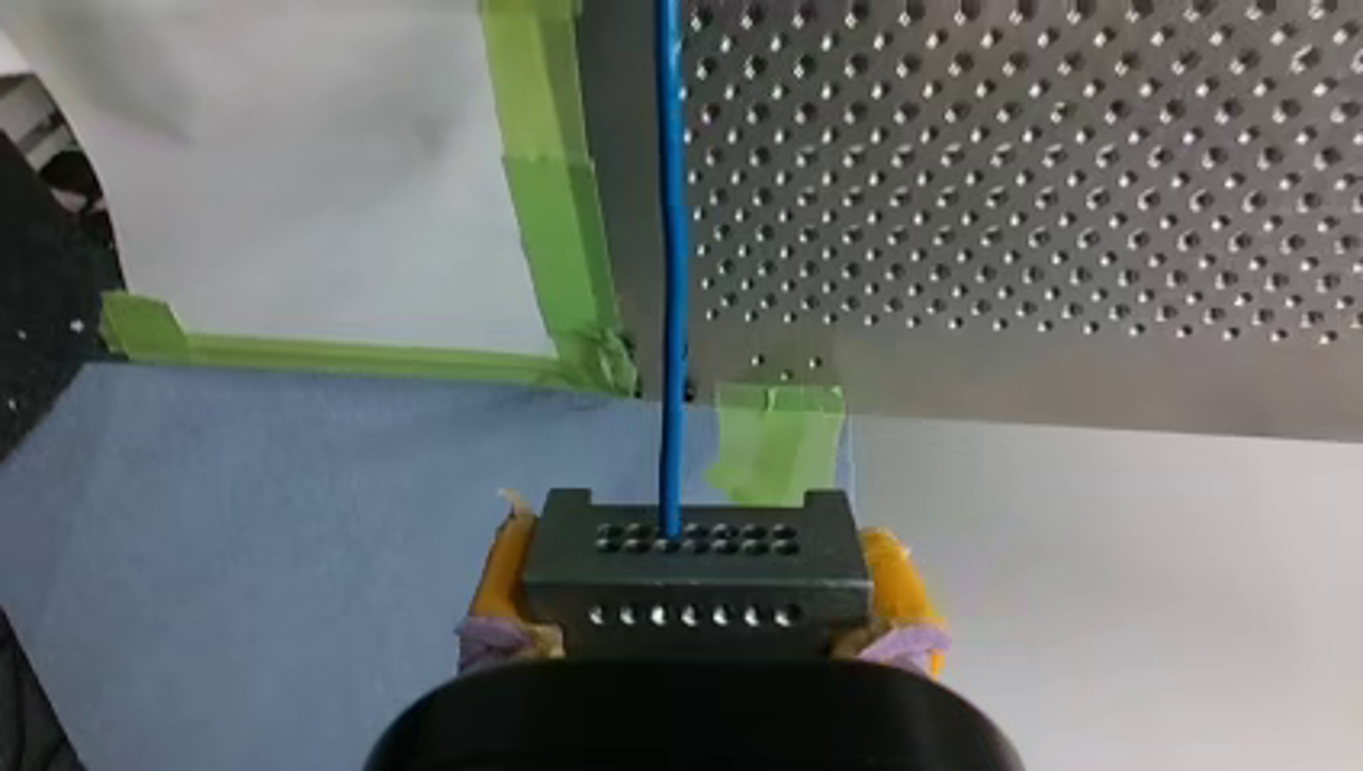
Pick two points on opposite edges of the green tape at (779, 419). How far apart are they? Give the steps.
Real size: about 6.7 cm
Edges: (720, 441), (836, 449)
Size in pixels = sqrt((836 - 720)^2 + (449 - 441)^2) = 116 px
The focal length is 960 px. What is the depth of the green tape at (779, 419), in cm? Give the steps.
Depth = focal length * real size / size in pixels = 960 * 6.7 / 116 = 55.4 cm
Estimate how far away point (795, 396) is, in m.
0.525
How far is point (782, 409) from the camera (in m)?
0.534
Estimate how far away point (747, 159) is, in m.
0.423
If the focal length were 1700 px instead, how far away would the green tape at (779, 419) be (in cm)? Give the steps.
Depth = focal length * real size / size in pixels = 1700 * 6.7 / 116 = 98.2 cm
